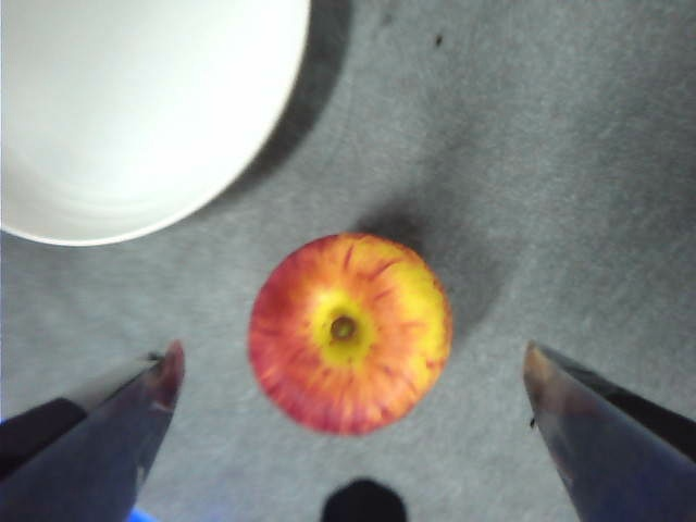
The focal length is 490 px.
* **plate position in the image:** (140, 110)
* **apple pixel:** (348, 332)
